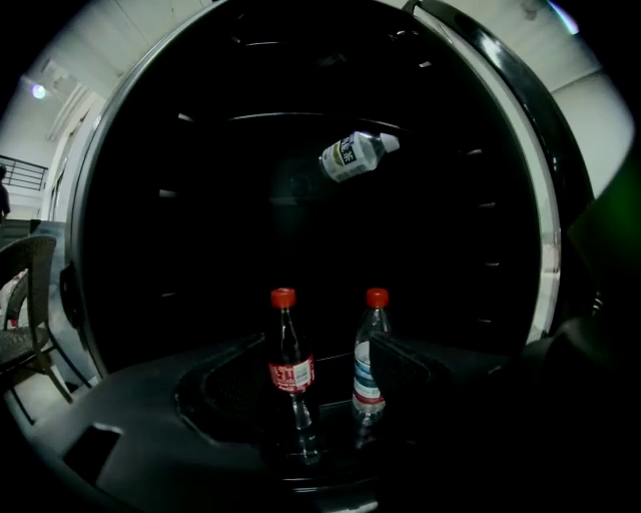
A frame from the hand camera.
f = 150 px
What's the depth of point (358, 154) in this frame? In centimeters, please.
Around 19.2 cm.

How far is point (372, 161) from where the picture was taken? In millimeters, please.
200 mm.

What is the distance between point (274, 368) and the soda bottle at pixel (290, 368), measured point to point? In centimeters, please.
Approximately 2.0 cm.

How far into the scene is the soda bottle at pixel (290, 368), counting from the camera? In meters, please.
Depth: 0.150 m.

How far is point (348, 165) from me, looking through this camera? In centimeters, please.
I'd say 20.9 cm.

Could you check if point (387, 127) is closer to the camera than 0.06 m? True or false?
false

